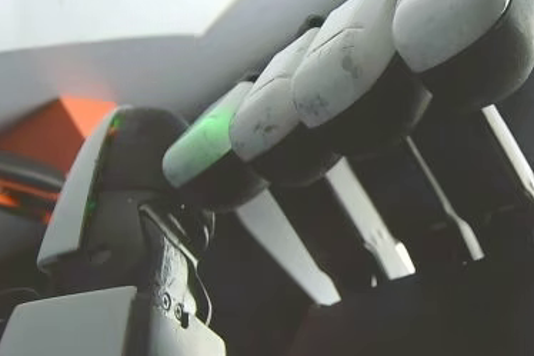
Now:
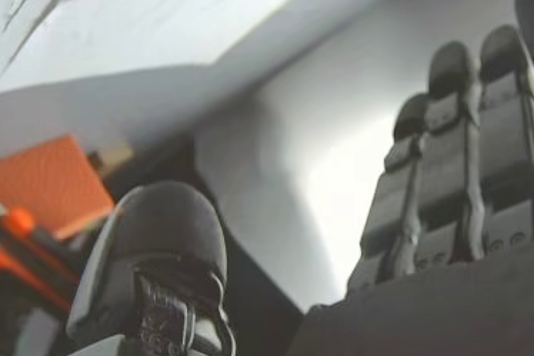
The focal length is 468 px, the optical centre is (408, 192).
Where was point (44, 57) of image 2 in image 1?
[15, 16]
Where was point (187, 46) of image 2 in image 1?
[171, 12]
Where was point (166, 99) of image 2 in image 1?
[163, 77]
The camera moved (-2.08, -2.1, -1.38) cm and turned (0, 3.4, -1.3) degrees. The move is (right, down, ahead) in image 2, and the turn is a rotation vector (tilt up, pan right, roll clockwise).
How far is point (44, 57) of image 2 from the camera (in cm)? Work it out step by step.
Same point in image 1: (15, 16)
Lens distortion: too large to triangulate
Depth by eye ≈ 20.1 cm
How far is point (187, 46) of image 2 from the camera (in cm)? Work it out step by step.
Same point in image 1: (171, 12)
Lens distortion: small
With the camera's turn undone = (171, 12) rotated by (0, -3.4, 1.3) degrees = (139, 0)
Parallax in x = 139 - 187 = -48 px
Pixels from centre = 139 - 408 = -269 px
Depth = (focal length × move right - pixels from centre × move ahead) / parallax = (468 × (-2.08) - (-269) × (-1.38)) / (-48) = (-973.44 - 371.22) / (-48) = -1344.66 / (-48) = 28.0 cm
